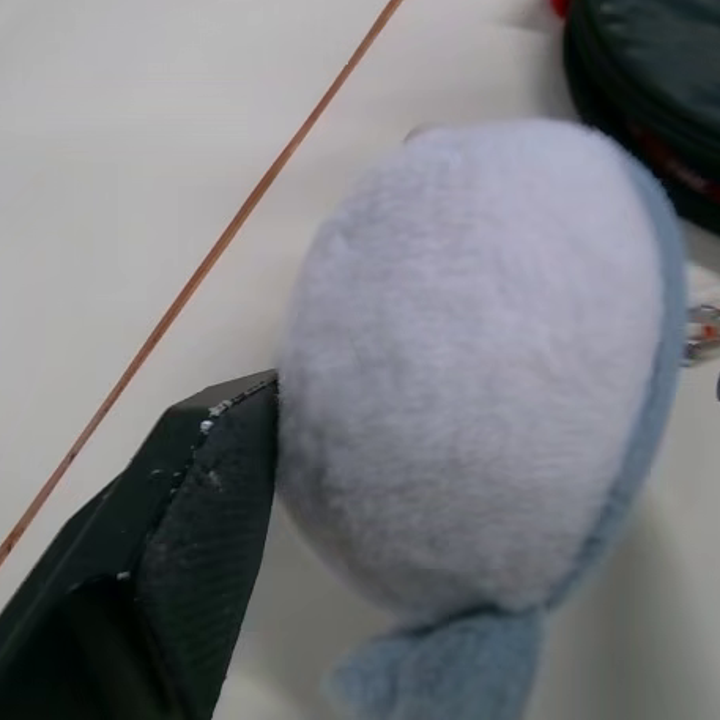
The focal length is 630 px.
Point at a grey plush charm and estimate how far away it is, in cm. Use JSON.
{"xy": [471, 367], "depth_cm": 7.6}
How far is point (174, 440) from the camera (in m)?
0.07
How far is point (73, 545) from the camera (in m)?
0.06
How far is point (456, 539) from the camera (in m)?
0.07
